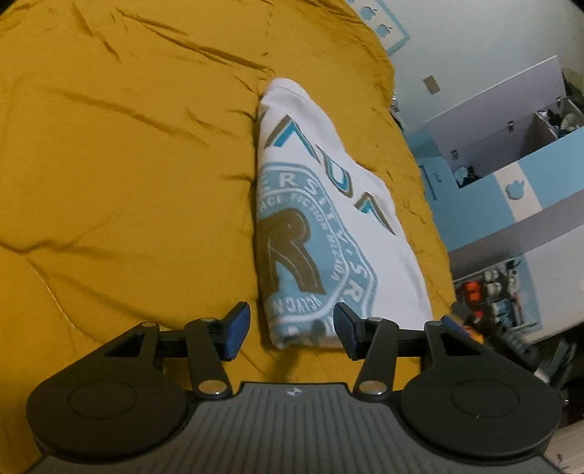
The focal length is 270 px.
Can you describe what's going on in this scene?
A black two-fingered gripper reaches over a wide mustard-yellow covering, where a bunched piece of white, blue and brown patterned cloth lies. To the right, pale blue and white furniture with small animal-like motifs holds some dark clutter, and the view is tilted.
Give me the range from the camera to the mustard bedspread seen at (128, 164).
About 16.6 centimetres.
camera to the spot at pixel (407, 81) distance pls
About 183.9 centimetres.
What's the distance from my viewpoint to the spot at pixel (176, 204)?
About 18.6 centimetres.
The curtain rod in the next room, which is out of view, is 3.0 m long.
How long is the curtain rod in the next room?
3.0 m
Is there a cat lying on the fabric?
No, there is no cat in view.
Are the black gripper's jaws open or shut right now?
Open
